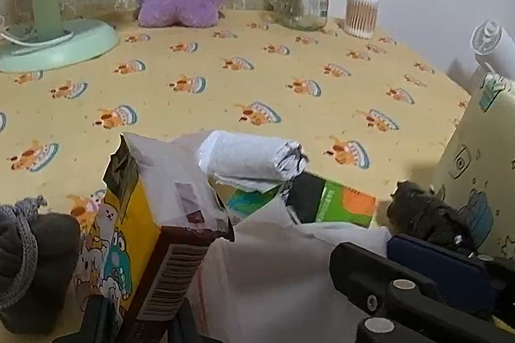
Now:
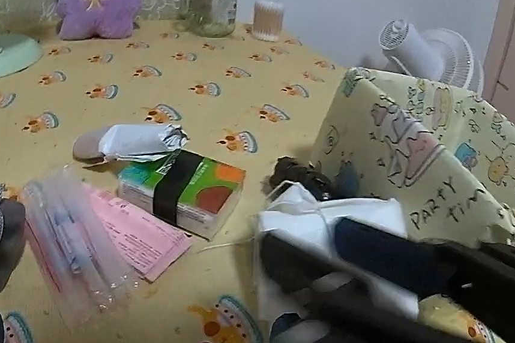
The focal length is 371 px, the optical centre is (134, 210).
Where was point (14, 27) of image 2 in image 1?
[87, 12]
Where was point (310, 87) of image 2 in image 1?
[414, 93]
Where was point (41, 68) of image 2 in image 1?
[117, 55]
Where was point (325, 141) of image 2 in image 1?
[453, 163]
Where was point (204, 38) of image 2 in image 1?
[295, 30]
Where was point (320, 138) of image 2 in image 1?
[446, 158]
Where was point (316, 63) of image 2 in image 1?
[415, 65]
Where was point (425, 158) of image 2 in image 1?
out of view
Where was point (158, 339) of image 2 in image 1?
out of view
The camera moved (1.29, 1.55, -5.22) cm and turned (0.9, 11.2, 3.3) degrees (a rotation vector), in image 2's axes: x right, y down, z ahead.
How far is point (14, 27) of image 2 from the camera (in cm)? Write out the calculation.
In image 1: (87, 12)
Lens distortion: too large to triangulate
Depth by eye ≈ 60.6 cm
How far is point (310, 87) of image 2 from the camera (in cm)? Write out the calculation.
In image 1: (414, 93)
Lens distortion: too large to triangulate
Depth by eye ≈ 42.2 cm
